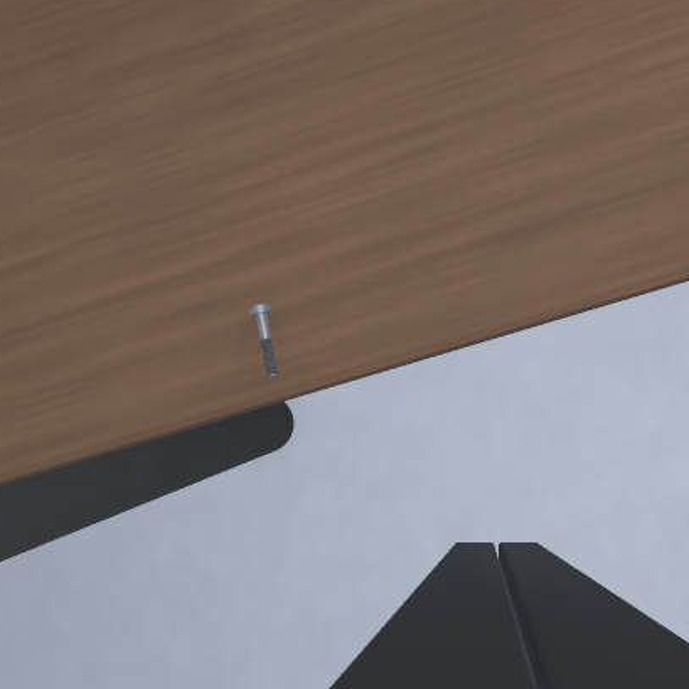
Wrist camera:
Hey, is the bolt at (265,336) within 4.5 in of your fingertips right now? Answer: yes
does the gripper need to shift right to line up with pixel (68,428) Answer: no
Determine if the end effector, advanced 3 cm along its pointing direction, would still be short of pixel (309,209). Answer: yes
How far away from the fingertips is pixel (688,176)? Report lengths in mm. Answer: Around 104 mm to pixel (688,176).
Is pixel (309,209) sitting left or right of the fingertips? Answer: The answer is left.
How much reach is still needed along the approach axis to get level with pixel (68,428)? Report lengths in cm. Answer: Around 4.1 cm forward.
